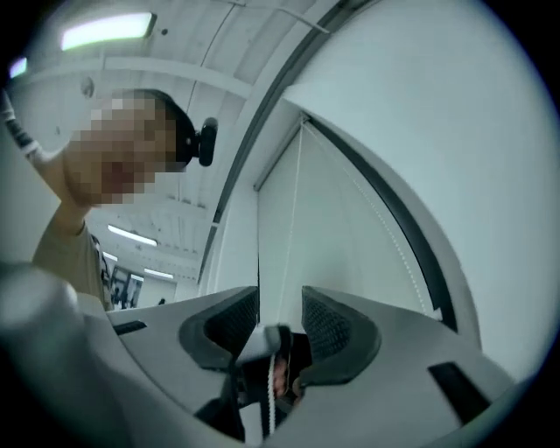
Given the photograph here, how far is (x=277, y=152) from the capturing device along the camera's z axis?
0.99 metres

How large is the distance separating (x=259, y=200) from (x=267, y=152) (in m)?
0.42

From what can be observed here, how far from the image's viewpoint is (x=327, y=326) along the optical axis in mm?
70

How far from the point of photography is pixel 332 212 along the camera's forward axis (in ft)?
1.44

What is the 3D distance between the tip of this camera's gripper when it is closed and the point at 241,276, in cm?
70.4

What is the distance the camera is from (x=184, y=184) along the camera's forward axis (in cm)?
152.0

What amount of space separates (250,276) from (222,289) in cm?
18.5

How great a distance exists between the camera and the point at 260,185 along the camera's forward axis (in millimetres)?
1208

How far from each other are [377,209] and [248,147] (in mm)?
1224

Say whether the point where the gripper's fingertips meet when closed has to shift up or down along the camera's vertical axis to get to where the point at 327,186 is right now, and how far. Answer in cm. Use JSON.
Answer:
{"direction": "up", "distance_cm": 19.4}

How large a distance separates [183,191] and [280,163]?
58.37 inches

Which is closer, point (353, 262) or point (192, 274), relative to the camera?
point (353, 262)

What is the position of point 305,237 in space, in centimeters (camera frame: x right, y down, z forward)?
(11.3, 5.9, 52.3)

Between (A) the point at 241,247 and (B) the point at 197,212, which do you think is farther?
(B) the point at 197,212

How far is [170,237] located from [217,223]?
65.00 inches

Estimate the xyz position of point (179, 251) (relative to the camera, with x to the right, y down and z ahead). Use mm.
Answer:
(-2531, 746, 2938)

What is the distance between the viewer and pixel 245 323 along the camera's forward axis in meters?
0.09

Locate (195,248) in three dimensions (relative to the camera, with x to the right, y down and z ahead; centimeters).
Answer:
(-201.1, 62.0, 292.0)

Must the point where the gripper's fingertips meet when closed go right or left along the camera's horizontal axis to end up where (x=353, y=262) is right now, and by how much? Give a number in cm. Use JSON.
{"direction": "right", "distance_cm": 21.5}

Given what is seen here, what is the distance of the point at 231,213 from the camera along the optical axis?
3.092 ft

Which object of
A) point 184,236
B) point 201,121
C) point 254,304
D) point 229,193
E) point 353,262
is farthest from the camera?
point 184,236

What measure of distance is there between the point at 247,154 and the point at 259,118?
0.36 metres

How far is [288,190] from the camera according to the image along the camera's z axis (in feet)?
2.47

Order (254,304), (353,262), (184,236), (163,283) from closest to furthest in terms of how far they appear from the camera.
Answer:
1. (254,304)
2. (353,262)
3. (184,236)
4. (163,283)

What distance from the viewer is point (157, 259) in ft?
11.75

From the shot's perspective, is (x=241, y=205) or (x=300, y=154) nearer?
(x=300, y=154)

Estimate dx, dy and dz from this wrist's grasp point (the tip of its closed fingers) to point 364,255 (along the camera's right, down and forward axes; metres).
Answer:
(0.234, 0.034, 0.198)
